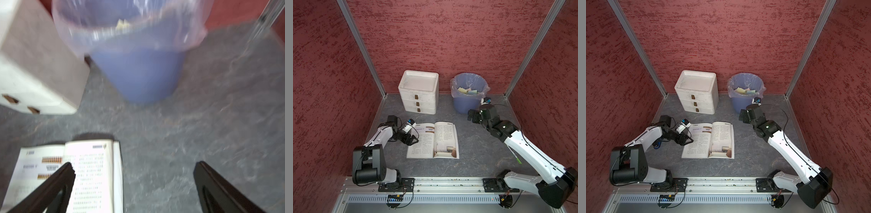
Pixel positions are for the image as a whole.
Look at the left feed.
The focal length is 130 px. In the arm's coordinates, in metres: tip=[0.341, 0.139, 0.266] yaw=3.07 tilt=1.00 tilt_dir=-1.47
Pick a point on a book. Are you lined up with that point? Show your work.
Book: at (90, 172)
Going straight down, the gripper lands at: (160, 173)
Gap right in the image ≈ -0.172 m
Gap up in the image ≈ 0.001 m
Image right, in the arm's axes = (cos(yaw), sin(yaw)) = (cos(3.07), sin(3.07)) = (-0.997, 0.072)
Image up, in the arm's axes = (-sin(yaw), cos(yaw)) = (-0.072, -0.997)
Move = gap right · image right + gap up · image up = -0.172 · (-0.997, 0.072) + 0.001 · (-0.072, -0.997) = (0.171, -0.013) m
Goal = tip + move = (0.341, 0.139) + (0.171, -0.013) = (0.512, 0.126) m
Distance to move = √(0.171² + (-0.013)²) = 0.171 m
Lined up (within 0.02 m)? 0.171 ≥ 0.02, so no
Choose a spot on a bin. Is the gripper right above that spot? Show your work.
Bin: at (140, 69)
Going straight down, the gripper lands at: (160, 173)
Gap right in the image ≈ -0.006 m
Gap up in the image ≈ 0.144 m
Image right, in the arm's axes = (cos(yaw), sin(yaw)) = (cos(3.07), sin(3.07)) = (-0.997, 0.072)
Image up, in the arm's axes = (-sin(yaw), cos(yaw)) = (-0.072, -0.997)
Move = gap right · image right + gap up · image up = -0.006 · (-0.997, 0.072) + 0.144 · (-0.072, -0.997) = (-0.004, -0.144) m
Goal = tip + move = (0.341, 0.139) + (-0.004, -0.144) = (0.337, -0.005) m
Distance to move = √((-0.004)² + (-0.144)²) = 0.144 m
Lined up (within 0.02 m)? 0.144 ≥ 0.02, so no
